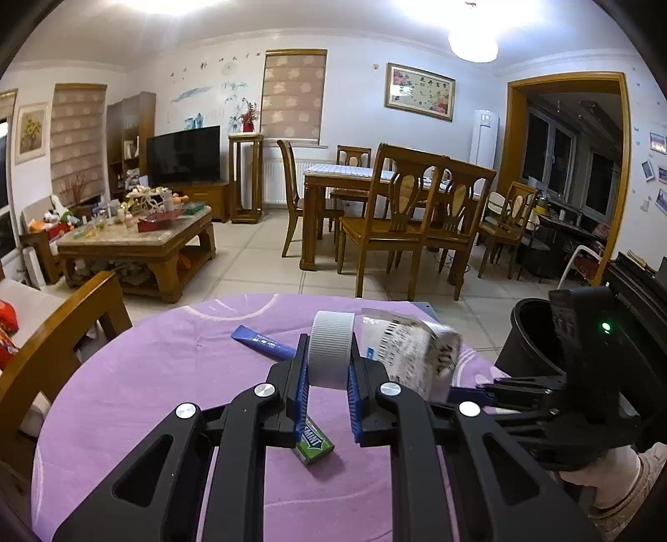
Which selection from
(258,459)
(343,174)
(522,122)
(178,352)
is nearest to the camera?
(258,459)

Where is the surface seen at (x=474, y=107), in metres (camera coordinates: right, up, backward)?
(2.089, 2.460, -2.628)

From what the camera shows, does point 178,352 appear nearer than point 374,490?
No

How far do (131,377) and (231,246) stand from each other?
231.7 cm

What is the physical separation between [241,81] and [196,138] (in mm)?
1018

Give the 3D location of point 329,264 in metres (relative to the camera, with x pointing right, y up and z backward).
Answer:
(0.008, 0.122, -2.177)

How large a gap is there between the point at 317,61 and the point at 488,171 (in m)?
2.734

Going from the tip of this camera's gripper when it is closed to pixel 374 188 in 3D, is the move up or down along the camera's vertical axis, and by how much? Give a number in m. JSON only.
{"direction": "up", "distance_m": 0.516}

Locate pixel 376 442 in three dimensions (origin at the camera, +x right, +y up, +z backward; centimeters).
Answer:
(1.5, -5.0, -6.7)

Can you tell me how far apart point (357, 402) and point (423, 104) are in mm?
3795

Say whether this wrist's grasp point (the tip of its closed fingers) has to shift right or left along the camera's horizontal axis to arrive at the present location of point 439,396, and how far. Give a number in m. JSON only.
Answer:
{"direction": "right", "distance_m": 0.067}

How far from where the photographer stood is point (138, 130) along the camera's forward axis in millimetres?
2486

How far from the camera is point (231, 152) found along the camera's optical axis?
2.638 m

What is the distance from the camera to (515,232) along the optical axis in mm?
2140

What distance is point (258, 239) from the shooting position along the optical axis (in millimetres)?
2572

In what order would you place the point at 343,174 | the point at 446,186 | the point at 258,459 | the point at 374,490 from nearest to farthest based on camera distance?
the point at 258,459 → the point at 374,490 → the point at 446,186 → the point at 343,174

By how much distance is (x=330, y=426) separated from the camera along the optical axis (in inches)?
8.54

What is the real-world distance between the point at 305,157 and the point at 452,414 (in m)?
3.512

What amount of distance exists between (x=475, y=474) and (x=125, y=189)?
171.03 inches

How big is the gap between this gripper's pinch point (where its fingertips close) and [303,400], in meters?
0.049

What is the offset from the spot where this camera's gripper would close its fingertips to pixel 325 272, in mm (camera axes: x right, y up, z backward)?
(-22, 93, -1924)

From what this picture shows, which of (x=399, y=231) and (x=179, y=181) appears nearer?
(x=399, y=231)

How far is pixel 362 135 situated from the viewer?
2995 mm

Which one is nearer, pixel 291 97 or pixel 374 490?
pixel 374 490

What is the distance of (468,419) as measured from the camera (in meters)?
0.060

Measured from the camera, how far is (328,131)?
2978 millimetres

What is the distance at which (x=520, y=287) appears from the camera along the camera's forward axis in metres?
2.127
